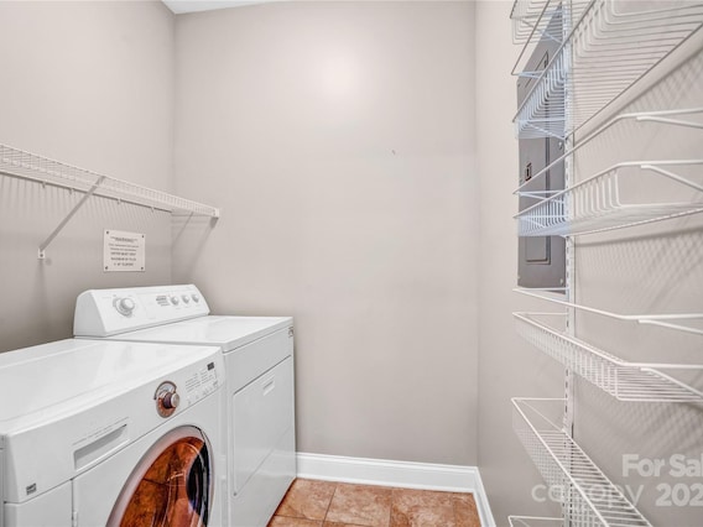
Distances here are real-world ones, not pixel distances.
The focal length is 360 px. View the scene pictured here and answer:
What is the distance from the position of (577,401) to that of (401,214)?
1344 millimetres

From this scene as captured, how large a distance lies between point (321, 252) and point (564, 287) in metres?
1.38

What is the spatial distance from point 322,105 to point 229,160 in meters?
0.64

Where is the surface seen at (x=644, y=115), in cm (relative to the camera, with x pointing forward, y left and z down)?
(43, -35, -18)

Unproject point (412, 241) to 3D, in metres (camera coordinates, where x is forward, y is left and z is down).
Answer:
(1.98, -0.34, -0.12)

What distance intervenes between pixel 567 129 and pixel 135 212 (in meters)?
2.01

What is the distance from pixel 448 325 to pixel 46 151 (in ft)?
6.59

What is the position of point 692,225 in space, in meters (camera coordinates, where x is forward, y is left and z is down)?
(0.50, -0.48, -0.05)

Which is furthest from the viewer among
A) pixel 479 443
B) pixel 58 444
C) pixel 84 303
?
pixel 479 443

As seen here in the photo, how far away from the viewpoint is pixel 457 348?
194cm

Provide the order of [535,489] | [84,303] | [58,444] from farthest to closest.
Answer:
[84,303] > [535,489] > [58,444]

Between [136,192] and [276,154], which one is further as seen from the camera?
[276,154]

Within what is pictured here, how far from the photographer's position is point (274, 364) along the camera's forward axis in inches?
67.7

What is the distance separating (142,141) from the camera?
6.51 feet

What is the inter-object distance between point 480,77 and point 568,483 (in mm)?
1780

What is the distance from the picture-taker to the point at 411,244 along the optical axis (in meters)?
1.98

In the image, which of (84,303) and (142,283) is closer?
(84,303)

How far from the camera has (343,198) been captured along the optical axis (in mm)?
2039

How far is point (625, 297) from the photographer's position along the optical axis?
2.11 feet

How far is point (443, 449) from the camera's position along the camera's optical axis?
1.95 m

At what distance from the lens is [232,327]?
5.47 feet

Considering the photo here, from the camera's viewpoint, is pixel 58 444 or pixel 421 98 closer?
pixel 58 444

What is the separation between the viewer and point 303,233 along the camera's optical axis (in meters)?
2.07
